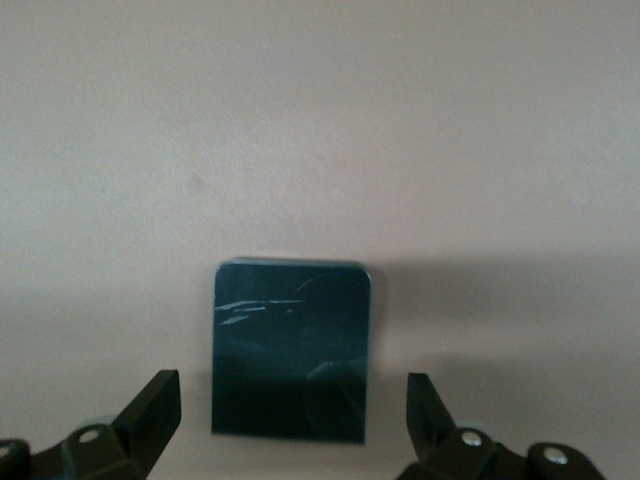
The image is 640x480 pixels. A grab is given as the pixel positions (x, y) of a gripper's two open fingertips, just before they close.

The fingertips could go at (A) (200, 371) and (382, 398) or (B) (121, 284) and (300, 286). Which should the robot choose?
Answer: A

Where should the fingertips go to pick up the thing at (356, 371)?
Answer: [[199, 340], [384, 352]]

